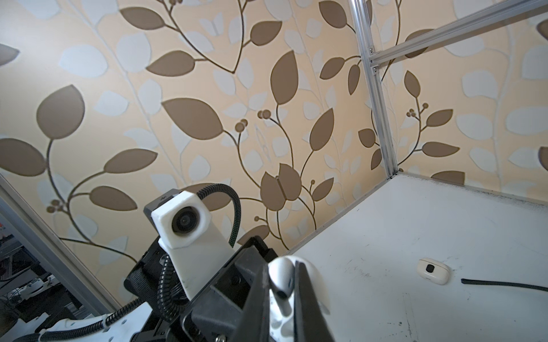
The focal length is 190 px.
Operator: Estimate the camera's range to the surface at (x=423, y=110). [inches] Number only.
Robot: 24.6
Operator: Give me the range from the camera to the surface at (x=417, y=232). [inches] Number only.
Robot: 20.2
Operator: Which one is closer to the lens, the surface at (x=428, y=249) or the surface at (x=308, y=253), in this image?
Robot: surface at (x=428, y=249)
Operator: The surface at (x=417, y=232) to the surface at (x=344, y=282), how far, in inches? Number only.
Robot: 9.2
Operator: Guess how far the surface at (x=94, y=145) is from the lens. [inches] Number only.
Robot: 17.6
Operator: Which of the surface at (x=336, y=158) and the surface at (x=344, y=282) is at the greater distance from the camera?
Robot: surface at (x=336, y=158)
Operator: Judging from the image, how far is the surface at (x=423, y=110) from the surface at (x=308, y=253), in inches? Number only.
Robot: 22.3
